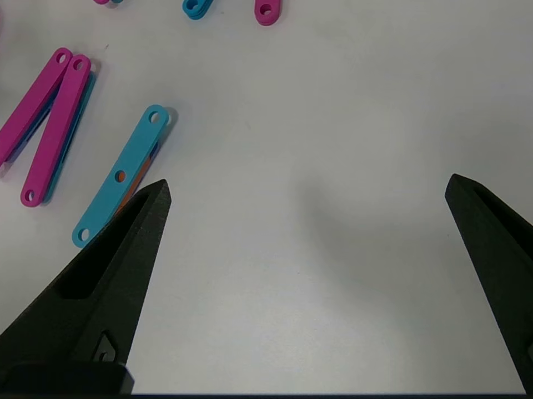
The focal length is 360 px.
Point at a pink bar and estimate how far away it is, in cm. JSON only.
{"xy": [76, 75], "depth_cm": 28.8}
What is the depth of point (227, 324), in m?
0.24
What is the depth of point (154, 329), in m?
0.25
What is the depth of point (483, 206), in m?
0.10
